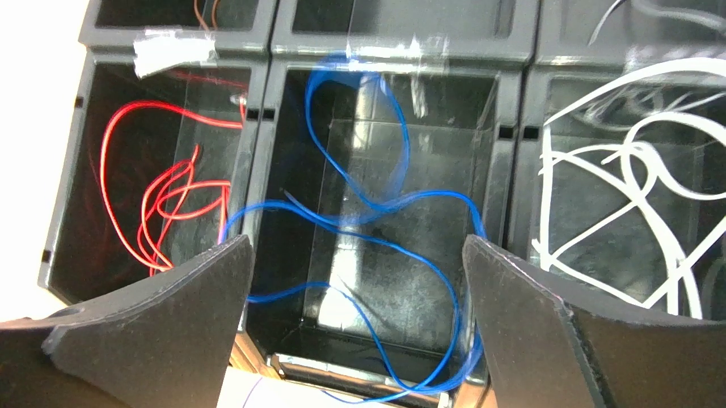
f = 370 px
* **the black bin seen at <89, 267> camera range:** 22.0 centimeters.
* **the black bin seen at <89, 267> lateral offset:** Left 16.3 centimeters.
